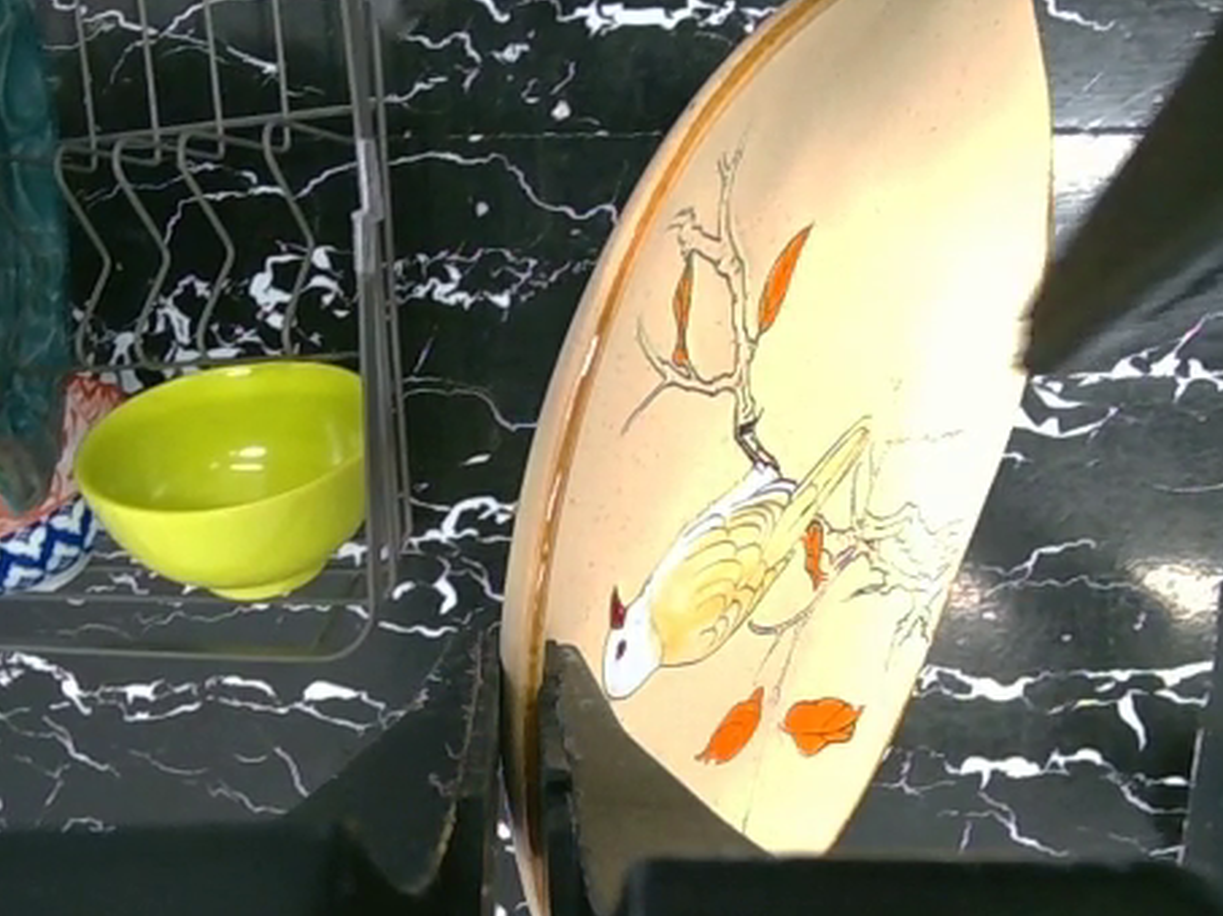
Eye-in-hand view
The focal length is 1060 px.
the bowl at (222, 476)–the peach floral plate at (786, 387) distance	277 mm.
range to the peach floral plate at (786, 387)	195 mm.
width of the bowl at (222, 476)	98 mm.
